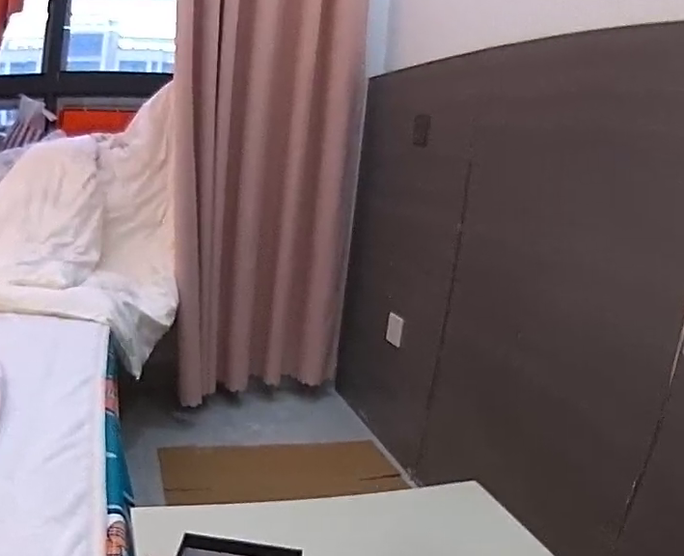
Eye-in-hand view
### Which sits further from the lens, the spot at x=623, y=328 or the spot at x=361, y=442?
spot at x=361, y=442

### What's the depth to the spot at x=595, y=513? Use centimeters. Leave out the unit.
97.3

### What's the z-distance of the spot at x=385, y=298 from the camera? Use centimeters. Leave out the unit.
191.8

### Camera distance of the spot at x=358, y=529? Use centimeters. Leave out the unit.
61.0

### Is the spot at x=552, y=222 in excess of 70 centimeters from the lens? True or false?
True.

